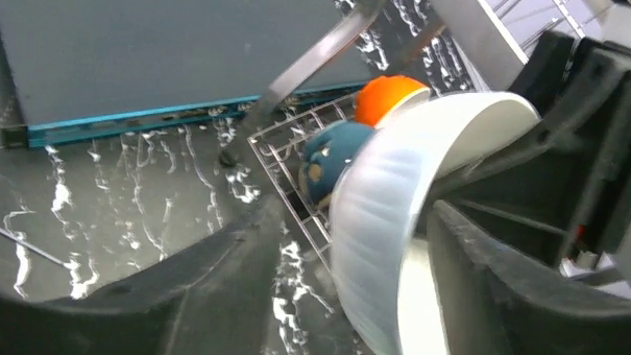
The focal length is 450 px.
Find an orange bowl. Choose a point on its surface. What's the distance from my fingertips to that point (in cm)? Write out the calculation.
Where the fingertips would meet: pixel (352, 205), depth ~ 14.9 cm
Orange bowl: pixel (391, 94), depth ~ 56.6 cm
Ahead = object depth - fingertip depth = 56.6 - 14.9 = 41.7 cm
Right of the fingertips ~ 4.2 cm
Down from the fingertips ~ -8.9 cm
Total distance = sqrt(ahead**2 + right**2 + down**2) = sqrt(41.7**2 + 4.2**2 + (-8.9)**2) = 42.8 cm
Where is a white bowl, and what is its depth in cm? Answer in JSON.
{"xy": [458, 126], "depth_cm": 14.7}
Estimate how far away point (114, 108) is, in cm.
46.6
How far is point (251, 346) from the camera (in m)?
0.12
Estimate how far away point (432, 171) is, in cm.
13.9
